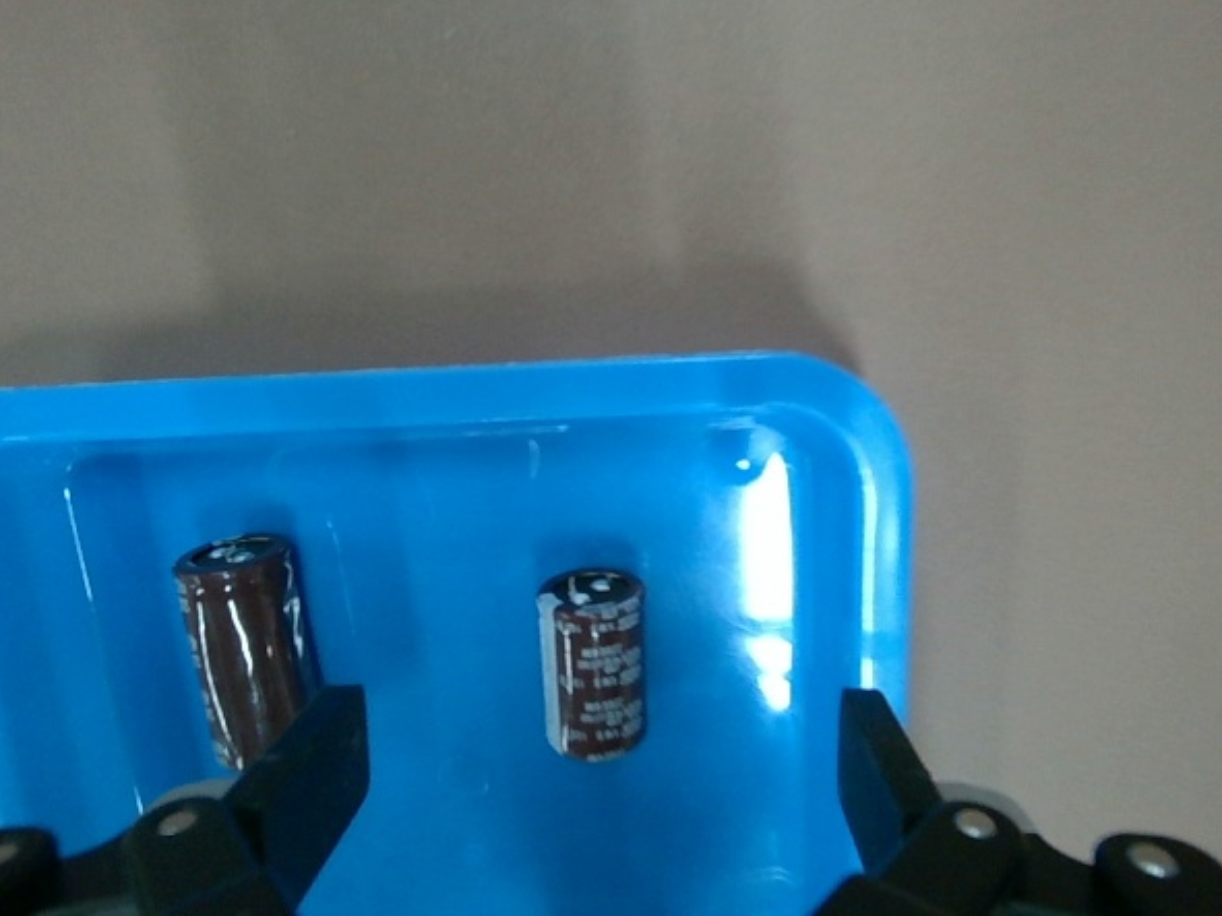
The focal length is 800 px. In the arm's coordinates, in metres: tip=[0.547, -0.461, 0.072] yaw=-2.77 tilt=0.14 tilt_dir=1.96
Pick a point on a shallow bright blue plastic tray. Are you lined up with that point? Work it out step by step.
Shallow bright blue plastic tray: pixel (741, 480)
Where the gripper would land: (614, 620)
Gap right in the picture ≈ 0.036 m
Gap up in the picture ≈ 0.030 m
Picture right, in the arm's axes = (cos(yaw), sin(yaw)) = (cos(-2.77), sin(-2.77)) = (-0.932, -0.363)
Picture up, in the arm's axes = (-sin(yaw), cos(yaw)) = (0.363, -0.932)
Move = gap right × picture right + gap up × picture up = 0.036 × (-0.932, -0.363) + 0.030 × (0.363, -0.932) = (-0.023, -0.041) m
New position = tip + move = (0.547, -0.461) + (-0.023, -0.041) = (0.524, -0.502) m
Distance to move = √((-0.023)² + (-0.041)²) = 0.047 m
Lined up (within 0.02 m)? 0.047 ≥ 0.02, so no
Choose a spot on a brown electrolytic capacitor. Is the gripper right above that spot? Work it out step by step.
Brown electrolytic capacitor: pixel (590, 606)
Where the gripper would land: (614, 620)
Gap right in the picture ≈ -0.006 m
Gap up in the picture ≈ 0.003 m
Picture right, in the arm's axes = (cos(yaw), sin(yaw)) = (cos(-2.77), sin(-2.77)) = (-0.932, -0.363)
Picture up, in the arm's axes = (-sin(yaw), cos(yaw)) = (0.363, -0.932)
Move = gap right × picture right + gap up × picture up = -0.006 × (-0.932, -0.363) + 0.003 × (0.363, -0.932) = (0.007, -0.001) m
New position = tip + move = (0.547, -0.461) + (0.007, -0.001) = (0.554, -0.462) m
Distance to move = √(0.007² + (-0.001)²) = 0.007 m
Lined up (within 0.02 m)? 0.007 < 0.02, so yes
